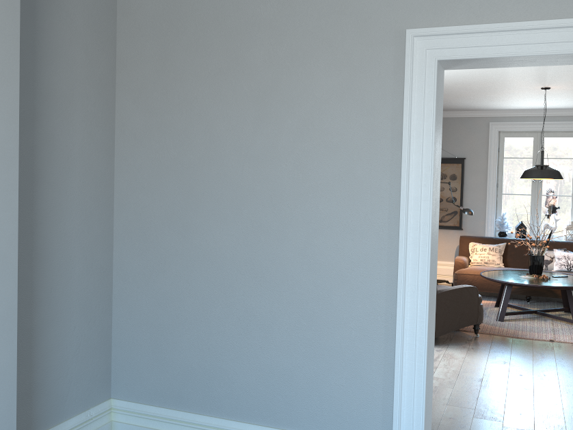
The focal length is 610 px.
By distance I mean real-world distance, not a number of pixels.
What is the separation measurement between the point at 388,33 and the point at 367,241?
92 centimetres

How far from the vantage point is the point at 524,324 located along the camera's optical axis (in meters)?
6.80

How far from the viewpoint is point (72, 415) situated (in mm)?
3001

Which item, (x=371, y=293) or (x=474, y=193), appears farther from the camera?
(x=474, y=193)

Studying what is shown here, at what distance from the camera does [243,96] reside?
2.92 meters

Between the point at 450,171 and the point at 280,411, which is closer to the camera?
the point at 280,411

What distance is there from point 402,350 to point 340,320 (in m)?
0.31

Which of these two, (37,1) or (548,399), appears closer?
(37,1)

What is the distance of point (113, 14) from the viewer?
10.3 feet

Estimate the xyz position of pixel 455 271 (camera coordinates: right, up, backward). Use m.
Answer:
(2.36, -0.78, -8.46)

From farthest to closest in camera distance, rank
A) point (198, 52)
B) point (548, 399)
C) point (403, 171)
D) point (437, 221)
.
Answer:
point (548, 399)
point (198, 52)
point (437, 221)
point (403, 171)

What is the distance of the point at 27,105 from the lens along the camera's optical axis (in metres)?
2.65

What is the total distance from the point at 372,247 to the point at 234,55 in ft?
3.73

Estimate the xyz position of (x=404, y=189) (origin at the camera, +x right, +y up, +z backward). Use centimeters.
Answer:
(51, 11, -260)

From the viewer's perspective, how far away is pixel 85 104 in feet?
9.79

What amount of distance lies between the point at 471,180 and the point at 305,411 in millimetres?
7321

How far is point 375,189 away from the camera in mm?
2691

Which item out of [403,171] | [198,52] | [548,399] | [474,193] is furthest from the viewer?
[474,193]

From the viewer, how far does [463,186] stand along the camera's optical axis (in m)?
9.50

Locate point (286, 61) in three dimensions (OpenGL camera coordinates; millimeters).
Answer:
(-1, 717, -2829)

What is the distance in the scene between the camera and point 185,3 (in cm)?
302

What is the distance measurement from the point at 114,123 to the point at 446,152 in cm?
727

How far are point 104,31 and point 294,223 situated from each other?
1389 millimetres
